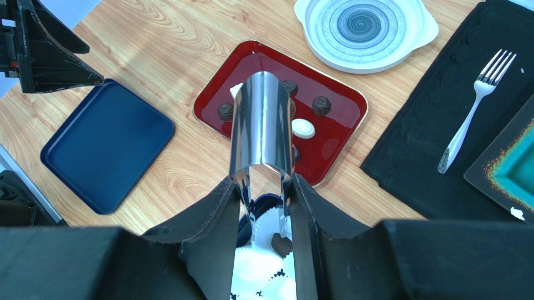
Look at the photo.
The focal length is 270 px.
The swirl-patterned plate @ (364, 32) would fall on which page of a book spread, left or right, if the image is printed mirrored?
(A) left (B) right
(A) left
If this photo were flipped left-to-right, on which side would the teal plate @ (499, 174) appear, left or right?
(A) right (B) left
(B) left
